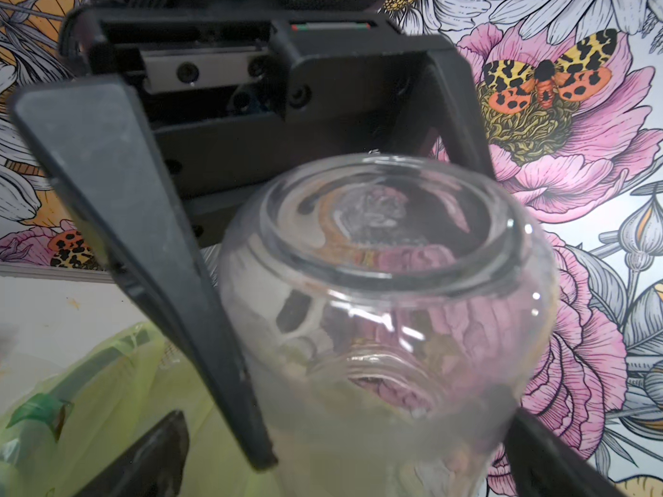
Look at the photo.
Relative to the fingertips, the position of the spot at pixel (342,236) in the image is higher.
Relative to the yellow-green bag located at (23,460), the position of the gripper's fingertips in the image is higher.
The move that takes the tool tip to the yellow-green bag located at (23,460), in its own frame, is 11.2cm left, 2.4cm down and 0.3cm forward.
